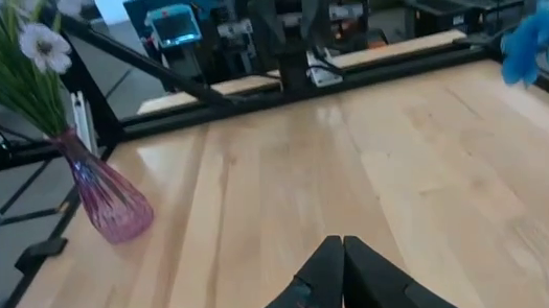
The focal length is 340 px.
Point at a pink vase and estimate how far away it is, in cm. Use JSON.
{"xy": [120, 214], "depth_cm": 40.3}
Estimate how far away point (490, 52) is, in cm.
61.1
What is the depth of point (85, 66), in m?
0.550
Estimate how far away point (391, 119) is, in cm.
52.1
